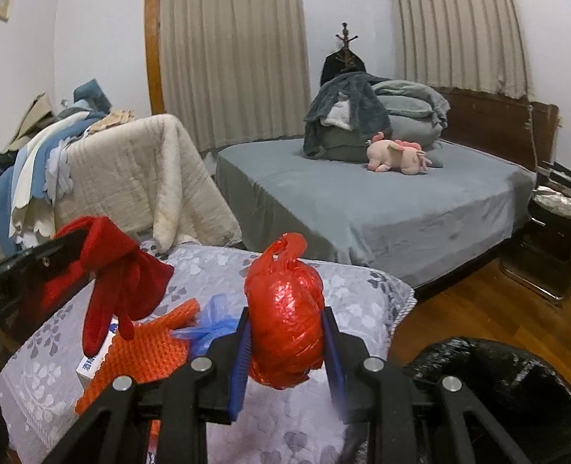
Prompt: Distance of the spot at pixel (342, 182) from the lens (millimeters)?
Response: Somewhere near 1023 mm.

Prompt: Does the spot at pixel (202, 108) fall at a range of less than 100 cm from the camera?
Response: no

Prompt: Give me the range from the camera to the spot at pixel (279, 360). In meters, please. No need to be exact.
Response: Looks like 0.09 m.

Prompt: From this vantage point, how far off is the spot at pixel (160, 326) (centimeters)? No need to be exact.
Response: About 28 cm.

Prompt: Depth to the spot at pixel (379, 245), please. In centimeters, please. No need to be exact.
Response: Estimated at 73 cm.

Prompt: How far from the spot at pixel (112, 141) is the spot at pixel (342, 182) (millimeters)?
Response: The distance is about 820 mm.

